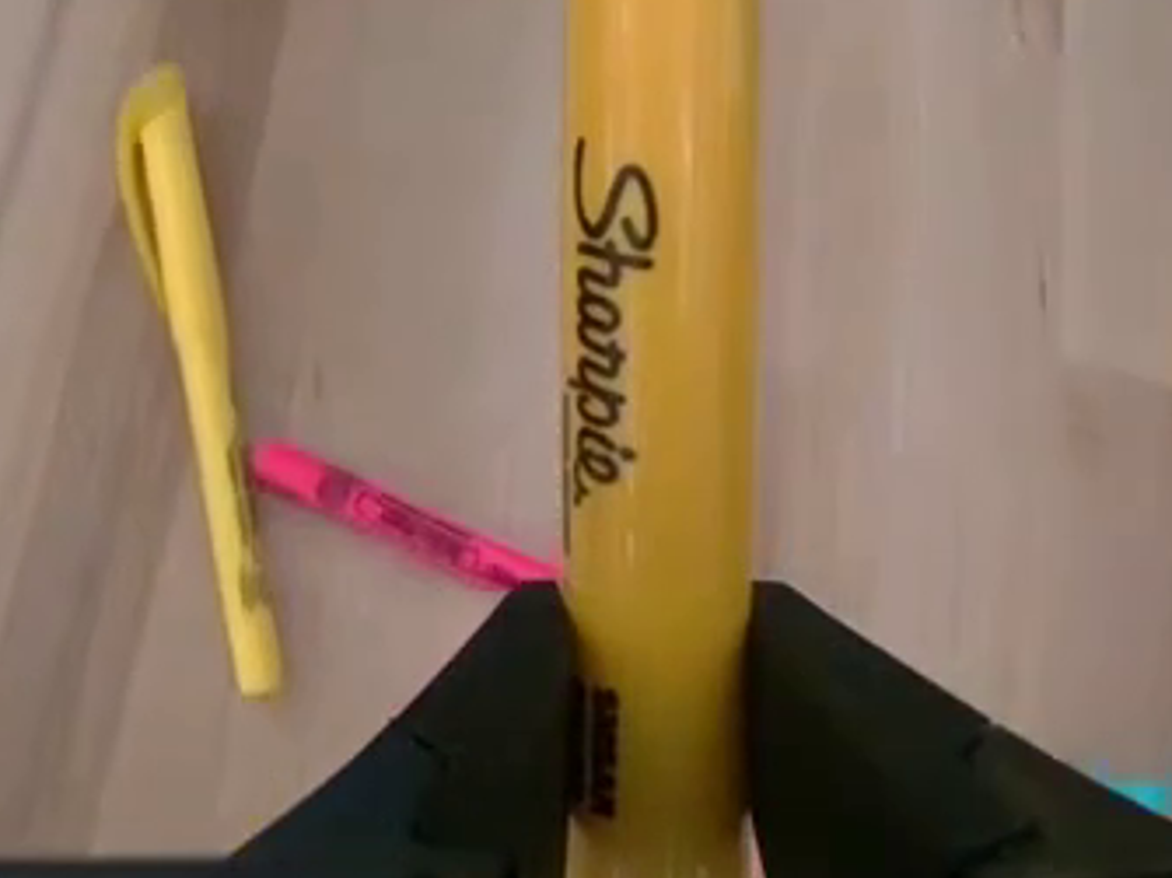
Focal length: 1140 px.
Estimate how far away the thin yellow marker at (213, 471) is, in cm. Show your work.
True size: about 13.5 cm
Edge pixels: (141, 82), (256, 697)
Size in the image = sqrt((256 - 141)^2 + (697 - 82)^2) = 626 px
Distance = focal length * true size / size in the image = 1140 * 13.5 / 626 = 24.6 cm
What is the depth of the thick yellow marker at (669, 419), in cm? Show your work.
True size: about 1.5 cm
Edge pixels: (563, 418), (748, 420)
Size in the image = sqrt((748 - 563)^2 + (420 - 418)^2) = 185 px
Distance = focal length * true size / size in the image = 1140 * 1.5 / 185 = 9.2 cm
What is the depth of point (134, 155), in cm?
24.6
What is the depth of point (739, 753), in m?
0.098
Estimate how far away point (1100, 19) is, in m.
0.315
